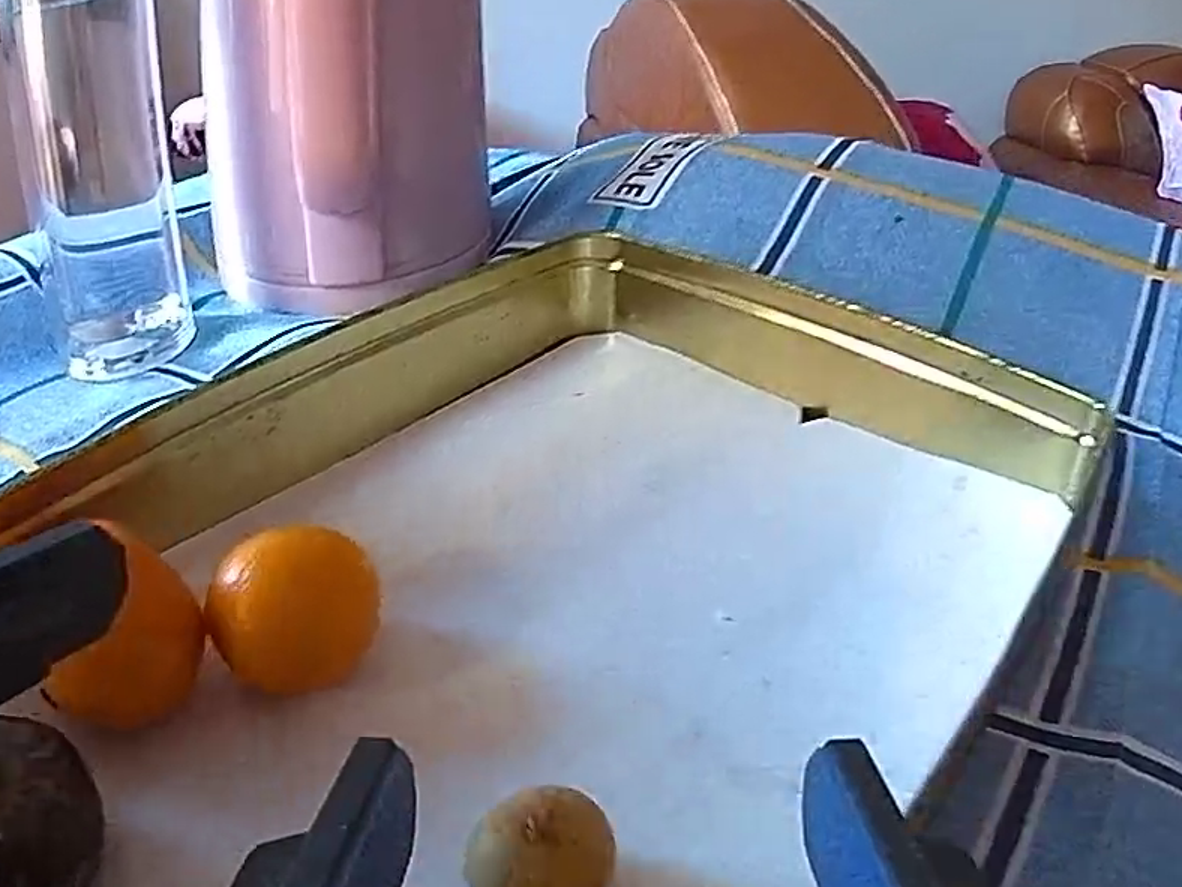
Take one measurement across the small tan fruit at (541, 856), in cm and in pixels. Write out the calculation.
True span ~ 2.8 cm
Edges: (462, 870), (616, 843)
Span in the image = sqrt((616 - 462)**2 + (870 - 843)**2) = 156 px
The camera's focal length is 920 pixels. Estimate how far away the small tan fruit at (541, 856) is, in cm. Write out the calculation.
Depth = focal length * true span / span in the image = 920 * 2.8 / 156 = 16.5 cm
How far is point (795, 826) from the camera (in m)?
0.176
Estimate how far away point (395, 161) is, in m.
0.351
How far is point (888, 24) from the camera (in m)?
2.183
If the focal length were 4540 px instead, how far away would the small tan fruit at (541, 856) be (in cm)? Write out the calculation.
Depth = focal length * true span / span in the image = 4540 * 2.8 / 156 = 81.5 cm
